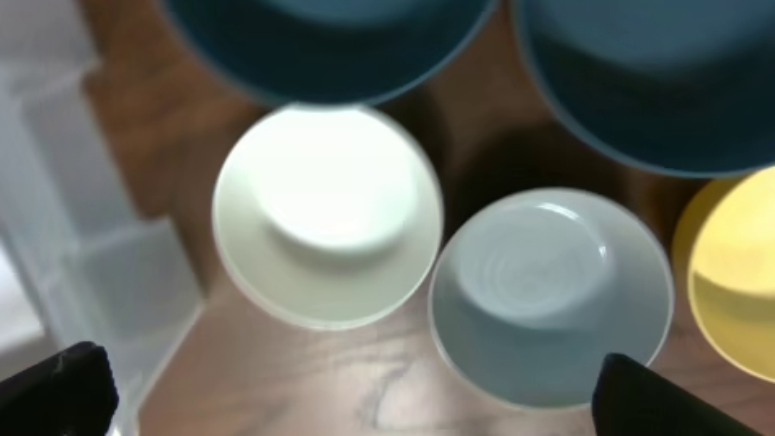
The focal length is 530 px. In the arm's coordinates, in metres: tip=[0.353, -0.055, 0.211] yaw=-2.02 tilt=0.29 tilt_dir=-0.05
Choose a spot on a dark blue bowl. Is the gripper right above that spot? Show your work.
Dark blue bowl: at (694, 7)
Going straight down, the gripper lands at: (391, 200)
Offset right in the image ≈ 0.155 m
Offset up in the image ≈ 0.106 m
Image right, in the arm's axes = (cos(yaw), sin(yaw)) = (cos(-2.02), sin(-2.02)) = (-0.434, -0.901)
Image up, in the arm's axes = (-sin(yaw), cos(yaw)) = (0.901, -0.434)
Move = offset right × image right + offset up × image up = 0.155 × (-0.434, -0.901) + 0.106 × (0.901, -0.434) = (0.028, -0.186) m
New position = tip + move = (0.353, -0.055) + (0.028, -0.186) = (0.381, -0.241) m
Distance to move = √(0.028² + (-0.186)²) = 0.188 m
Lined up (within 0.02 m)? 0.188 ≥ 0.02, so no
